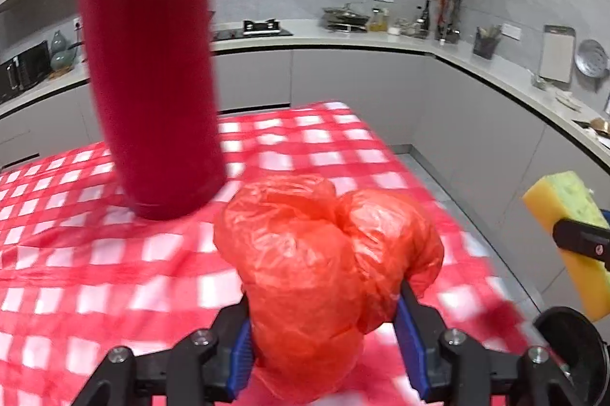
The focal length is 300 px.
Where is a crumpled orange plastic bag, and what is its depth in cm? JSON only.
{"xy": [326, 263], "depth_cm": 9.1}
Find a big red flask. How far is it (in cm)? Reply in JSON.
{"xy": [153, 70], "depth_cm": 19.2}
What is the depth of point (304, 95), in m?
1.565
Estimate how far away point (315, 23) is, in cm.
176.5
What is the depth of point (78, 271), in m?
0.200
